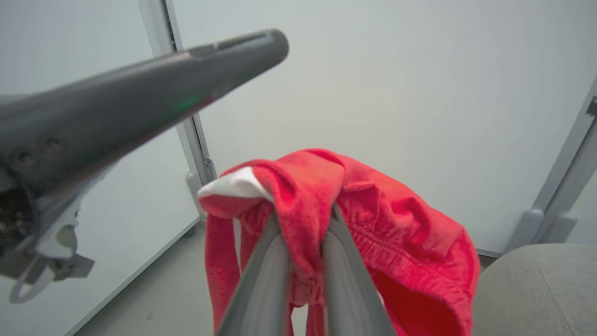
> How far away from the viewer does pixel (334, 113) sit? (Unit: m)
Maybe 0.586 m.
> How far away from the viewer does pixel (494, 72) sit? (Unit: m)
Maybe 0.430 m.
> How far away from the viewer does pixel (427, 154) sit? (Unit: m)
Maybe 0.550 m.
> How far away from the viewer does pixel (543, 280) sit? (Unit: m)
Maybe 0.273 m.
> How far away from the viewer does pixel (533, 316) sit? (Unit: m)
Maybe 0.254 m.
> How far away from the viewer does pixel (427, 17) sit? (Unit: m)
Maybe 0.429 m.
